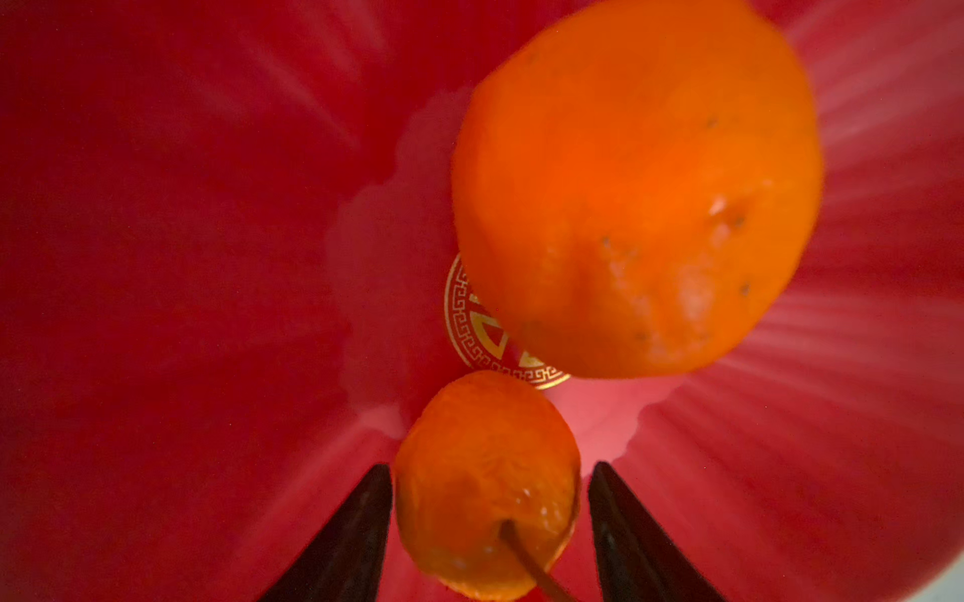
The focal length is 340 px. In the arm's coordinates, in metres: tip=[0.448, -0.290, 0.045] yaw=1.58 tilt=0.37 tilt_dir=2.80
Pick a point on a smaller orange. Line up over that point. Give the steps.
Smaller orange: pixel (485, 500)
Going straight down, the gripper lands at: (481, 491)
Error right in the picture ≈ -0.001 m
Error up in the picture ≈ 0.006 m, after correcting for the viewing angle (in raw pixels, the point is below the landing spot)
Picture right, in the arm's axes = (cos(yaw), sin(yaw)) = (cos(1.58), sin(1.58)) = (-0.009, 1.000)
Picture up, in the arm's axes = (-sin(yaw), cos(yaw)) = (-1.000, -0.009)
Move = error right × picture right + error up × picture up = -0.001 × (-0.009, 1.000) + 0.006 × (-1.000, -0.009) = (-0.006, -0.001) m
Target = tip + move = (0.448, -0.290) + (-0.006, -0.001) = (0.442, -0.291) m
Length of the move = √((-0.006)² + (-0.001)²) = 0.006 m
Lined up before moving (within 0.02 m)? 0.006 < 0.02, so yes
